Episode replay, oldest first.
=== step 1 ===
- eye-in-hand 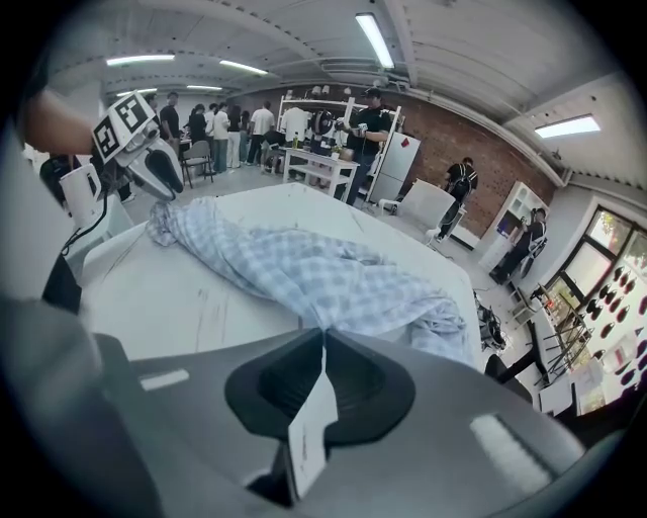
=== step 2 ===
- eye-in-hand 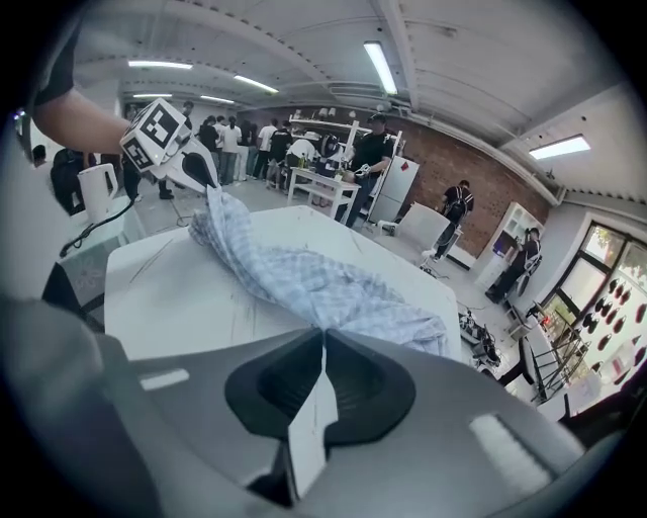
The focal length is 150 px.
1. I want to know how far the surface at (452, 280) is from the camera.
It's about 2.24 metres away.
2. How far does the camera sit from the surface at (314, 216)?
0.61 metres or so.
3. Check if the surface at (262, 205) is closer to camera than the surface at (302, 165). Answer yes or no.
No.
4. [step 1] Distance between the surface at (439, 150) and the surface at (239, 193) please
It's about 3.82 metres.
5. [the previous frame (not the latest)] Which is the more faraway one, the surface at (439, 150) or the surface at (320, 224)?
Looks like the surface at (439, 150).
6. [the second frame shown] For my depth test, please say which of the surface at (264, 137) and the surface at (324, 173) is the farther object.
It's the surface at (264, 137).
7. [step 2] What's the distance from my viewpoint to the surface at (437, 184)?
Roughly 2.78 metres.
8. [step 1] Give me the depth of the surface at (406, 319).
Looks like 0.15 metres.
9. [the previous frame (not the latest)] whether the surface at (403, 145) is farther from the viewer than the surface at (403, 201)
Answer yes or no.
Yes.
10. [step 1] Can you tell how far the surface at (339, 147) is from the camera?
Depth: 1.45 metres.
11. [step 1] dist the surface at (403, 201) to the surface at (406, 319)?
They're about 1.64 metres apart.
